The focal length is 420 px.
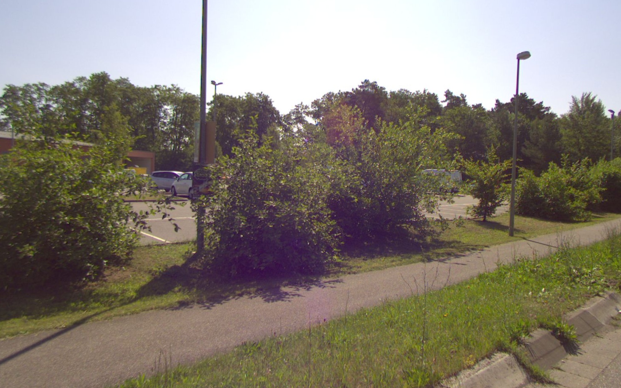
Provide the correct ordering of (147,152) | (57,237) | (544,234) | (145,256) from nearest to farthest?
1. (57,237)
2. (145,256)
3. (544,234)
4. (147,152)

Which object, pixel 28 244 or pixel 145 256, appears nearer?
pixel 28 244

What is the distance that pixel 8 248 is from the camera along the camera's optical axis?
6222 millimetres

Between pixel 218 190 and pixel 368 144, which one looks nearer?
pixel 218 190

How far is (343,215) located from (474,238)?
5024mm

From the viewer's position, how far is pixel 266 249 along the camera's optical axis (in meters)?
7.90

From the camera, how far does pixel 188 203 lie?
7308 millimetres

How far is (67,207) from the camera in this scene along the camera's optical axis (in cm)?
682

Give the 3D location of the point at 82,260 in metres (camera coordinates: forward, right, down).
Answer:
(7.44, -4.09, 1.15)

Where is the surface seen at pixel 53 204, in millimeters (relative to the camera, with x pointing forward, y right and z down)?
(6245, -3903, 147)

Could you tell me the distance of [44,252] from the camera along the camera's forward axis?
6028 millimetres

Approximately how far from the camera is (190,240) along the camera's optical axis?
10.2 m

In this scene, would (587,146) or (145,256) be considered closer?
(145,256)

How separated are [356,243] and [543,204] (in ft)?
50.9

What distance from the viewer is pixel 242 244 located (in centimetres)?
785

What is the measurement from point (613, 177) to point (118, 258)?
114 feet

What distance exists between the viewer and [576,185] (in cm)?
2771

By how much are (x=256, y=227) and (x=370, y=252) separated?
4151 millimetres

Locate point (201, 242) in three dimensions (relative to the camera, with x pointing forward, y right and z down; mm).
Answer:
(8912, -2332, 991)

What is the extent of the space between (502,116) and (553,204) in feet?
184

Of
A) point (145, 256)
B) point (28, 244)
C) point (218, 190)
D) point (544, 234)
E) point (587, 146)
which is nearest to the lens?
point (28, 244)

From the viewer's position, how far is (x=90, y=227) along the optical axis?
733cm

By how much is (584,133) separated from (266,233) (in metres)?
77.7
